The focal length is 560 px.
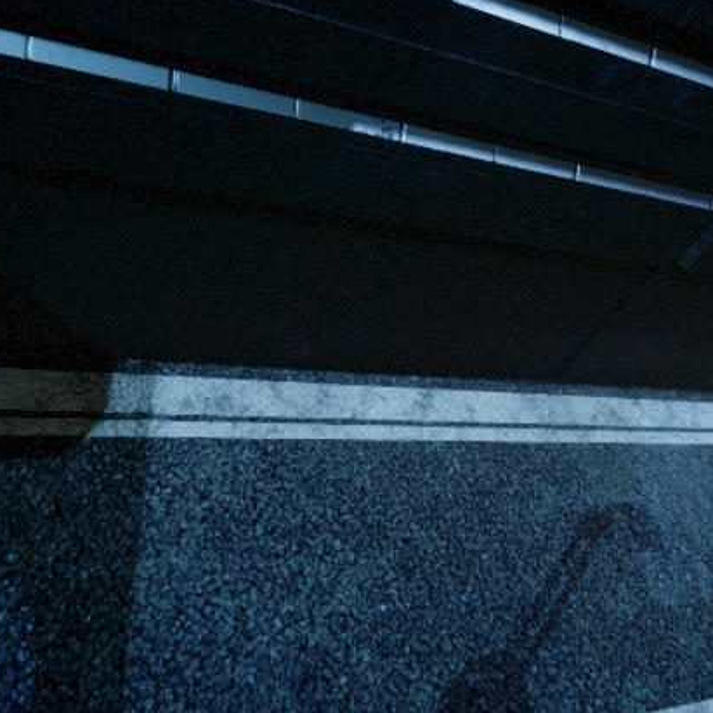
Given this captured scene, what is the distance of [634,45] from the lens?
141 inches

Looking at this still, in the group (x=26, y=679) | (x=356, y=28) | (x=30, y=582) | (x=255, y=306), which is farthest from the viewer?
(x=255, y=306)

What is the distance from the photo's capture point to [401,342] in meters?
6.08

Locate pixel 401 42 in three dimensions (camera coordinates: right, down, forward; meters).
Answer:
(0.28, -1.91, 3.36)

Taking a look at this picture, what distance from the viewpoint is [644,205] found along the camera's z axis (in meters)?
4.63

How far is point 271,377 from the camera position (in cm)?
609

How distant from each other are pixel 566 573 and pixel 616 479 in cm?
156

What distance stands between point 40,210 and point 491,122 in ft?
11.0

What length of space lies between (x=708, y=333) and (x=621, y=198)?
130 inches

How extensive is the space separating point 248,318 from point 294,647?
115 inches

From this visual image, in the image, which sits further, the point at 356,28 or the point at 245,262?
the point at 245,262

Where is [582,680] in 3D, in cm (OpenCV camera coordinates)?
(206, 296, 493)

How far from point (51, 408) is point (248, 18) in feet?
12.5

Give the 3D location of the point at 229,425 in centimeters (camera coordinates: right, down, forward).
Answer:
(-123, 69, 559)

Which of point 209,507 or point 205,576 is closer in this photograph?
point 205,576

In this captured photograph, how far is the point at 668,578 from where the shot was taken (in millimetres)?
5844

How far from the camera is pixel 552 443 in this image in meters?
6.60

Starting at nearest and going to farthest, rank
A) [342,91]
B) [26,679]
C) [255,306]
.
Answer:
1. [342,91]
2. [26,679]
3. [255,306]

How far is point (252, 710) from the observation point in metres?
4.18

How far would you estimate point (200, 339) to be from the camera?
5618 mm

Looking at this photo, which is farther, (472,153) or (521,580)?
(521,580)

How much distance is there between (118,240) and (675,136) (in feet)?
14.5

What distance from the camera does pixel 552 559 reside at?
5.62 m
